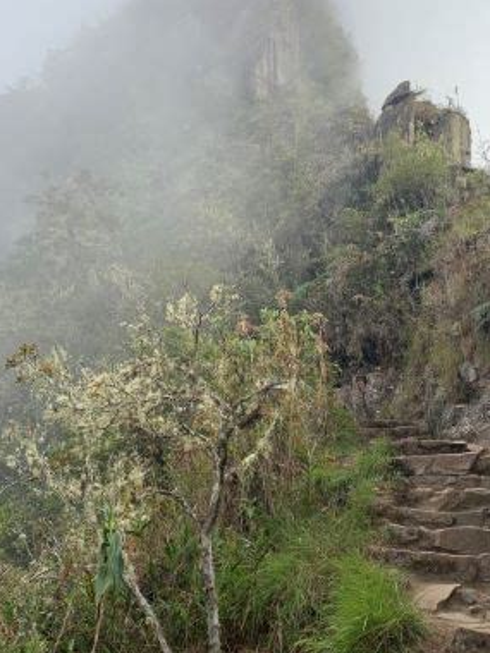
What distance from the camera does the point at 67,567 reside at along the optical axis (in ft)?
15.9

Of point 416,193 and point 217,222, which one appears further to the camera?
point 217,222

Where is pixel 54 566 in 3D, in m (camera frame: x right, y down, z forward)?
(-1.41, 1.77, 4.93)

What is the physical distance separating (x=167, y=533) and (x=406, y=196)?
12563mm

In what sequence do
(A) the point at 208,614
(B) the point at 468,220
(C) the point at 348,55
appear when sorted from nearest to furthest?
(A) the point at 208,614
(B) the point at 468,220
(C) the point at 348,55

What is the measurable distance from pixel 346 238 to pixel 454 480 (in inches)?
457

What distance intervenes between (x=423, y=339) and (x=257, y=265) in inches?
394

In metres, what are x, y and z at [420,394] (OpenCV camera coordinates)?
(2.59, 1.00, 9.83)

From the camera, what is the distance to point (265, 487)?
20.0ft

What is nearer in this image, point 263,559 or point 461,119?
point 263,559

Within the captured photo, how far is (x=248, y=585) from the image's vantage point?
4.75m

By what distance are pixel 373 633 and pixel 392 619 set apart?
0.14 meters

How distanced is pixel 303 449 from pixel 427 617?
9.23 feet

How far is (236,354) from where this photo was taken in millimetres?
6238

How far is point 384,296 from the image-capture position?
460 inches

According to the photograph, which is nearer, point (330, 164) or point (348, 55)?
point (330, 164)

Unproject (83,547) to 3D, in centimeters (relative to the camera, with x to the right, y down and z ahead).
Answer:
(-100, 137, 415)

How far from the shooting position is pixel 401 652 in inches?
154

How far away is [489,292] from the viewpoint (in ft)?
30.4

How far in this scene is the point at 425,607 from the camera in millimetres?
4535

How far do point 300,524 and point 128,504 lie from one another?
7.30 ft

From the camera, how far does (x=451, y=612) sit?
4570 millimetres

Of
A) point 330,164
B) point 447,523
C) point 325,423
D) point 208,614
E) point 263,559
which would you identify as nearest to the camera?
point 208,614
